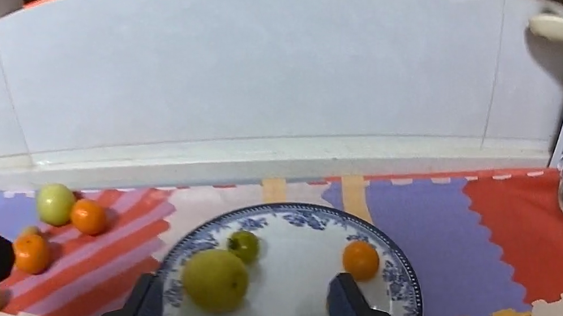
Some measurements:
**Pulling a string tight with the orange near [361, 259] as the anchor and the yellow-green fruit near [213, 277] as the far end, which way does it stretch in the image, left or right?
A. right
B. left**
B.

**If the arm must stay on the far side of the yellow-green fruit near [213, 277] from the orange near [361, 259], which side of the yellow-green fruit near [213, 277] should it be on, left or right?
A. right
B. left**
B.

